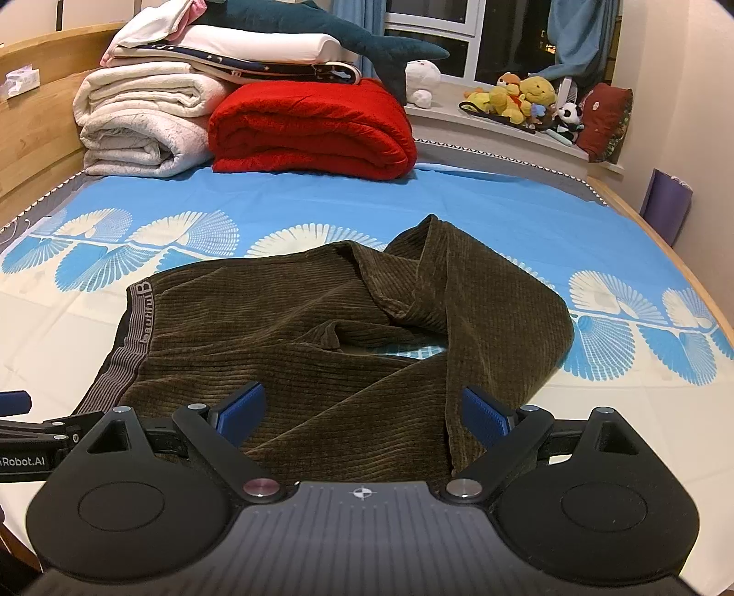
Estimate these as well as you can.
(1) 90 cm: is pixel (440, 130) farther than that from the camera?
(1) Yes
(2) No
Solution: 1
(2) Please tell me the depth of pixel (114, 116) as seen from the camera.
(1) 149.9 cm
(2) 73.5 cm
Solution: 2
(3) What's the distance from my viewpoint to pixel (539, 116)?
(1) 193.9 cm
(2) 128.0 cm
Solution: 2
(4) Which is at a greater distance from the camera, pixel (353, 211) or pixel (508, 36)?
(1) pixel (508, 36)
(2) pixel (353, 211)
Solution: 1
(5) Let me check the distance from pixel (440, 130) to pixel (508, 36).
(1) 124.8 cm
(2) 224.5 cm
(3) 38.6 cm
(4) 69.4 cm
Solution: 1
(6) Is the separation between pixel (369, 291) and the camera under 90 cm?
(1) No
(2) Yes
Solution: 2
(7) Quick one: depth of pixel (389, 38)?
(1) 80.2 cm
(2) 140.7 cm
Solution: 1
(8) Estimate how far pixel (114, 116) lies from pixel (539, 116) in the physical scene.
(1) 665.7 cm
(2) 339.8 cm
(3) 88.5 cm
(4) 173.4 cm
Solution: 4
